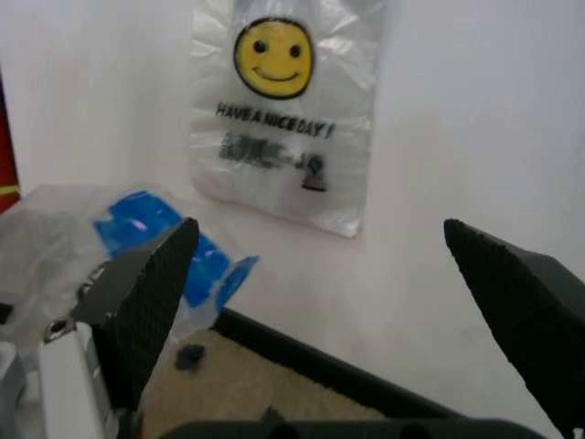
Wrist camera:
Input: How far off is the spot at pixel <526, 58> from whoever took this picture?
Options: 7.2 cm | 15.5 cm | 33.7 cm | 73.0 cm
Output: 33.7 cm
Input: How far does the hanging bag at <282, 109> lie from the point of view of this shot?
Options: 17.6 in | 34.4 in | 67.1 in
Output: 17.6 in
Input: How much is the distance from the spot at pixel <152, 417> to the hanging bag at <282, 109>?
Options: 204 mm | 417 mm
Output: 417 mm
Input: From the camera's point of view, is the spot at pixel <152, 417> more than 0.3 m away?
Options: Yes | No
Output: Yes
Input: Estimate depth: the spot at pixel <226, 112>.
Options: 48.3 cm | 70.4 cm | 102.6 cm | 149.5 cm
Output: 48.3 cm
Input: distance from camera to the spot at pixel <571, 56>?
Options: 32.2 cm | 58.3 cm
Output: 32.2 cm
